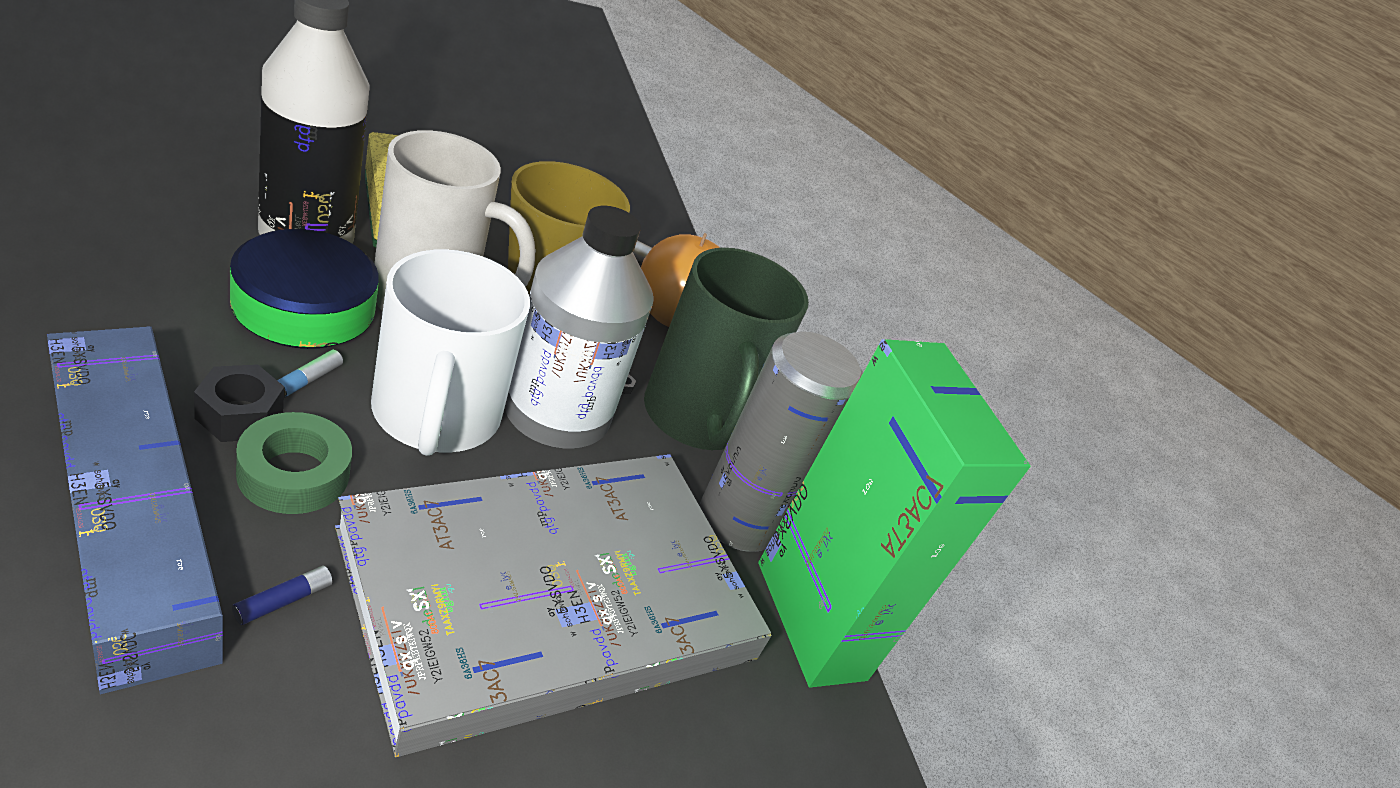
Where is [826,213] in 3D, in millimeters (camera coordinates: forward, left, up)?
(2498, -331, 472)

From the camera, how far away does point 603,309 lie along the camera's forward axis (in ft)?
1.73

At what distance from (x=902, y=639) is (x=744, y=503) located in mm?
1027

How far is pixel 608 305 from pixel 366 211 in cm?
28.1

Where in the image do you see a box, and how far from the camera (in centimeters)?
[133,511], 42.3 centimeters

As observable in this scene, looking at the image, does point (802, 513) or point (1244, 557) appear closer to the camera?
point (802, 513)

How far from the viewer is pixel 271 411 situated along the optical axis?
51.9 cm

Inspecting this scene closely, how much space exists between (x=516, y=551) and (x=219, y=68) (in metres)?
0.56

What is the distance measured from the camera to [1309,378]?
91.74 inches

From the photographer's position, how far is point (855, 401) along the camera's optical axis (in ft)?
1.58

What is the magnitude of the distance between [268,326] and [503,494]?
184mm

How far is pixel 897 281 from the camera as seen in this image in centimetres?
234.2

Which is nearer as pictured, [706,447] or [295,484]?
[295,484]

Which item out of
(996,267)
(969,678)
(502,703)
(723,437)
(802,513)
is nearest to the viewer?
(502,703)

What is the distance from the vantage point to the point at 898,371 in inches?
17.69

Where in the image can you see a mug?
(445, 353)

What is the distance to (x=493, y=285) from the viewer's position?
56.5cm

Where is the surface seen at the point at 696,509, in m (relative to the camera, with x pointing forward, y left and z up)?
(0.554, 0.002, -0.067)

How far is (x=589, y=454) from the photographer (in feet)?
1.95
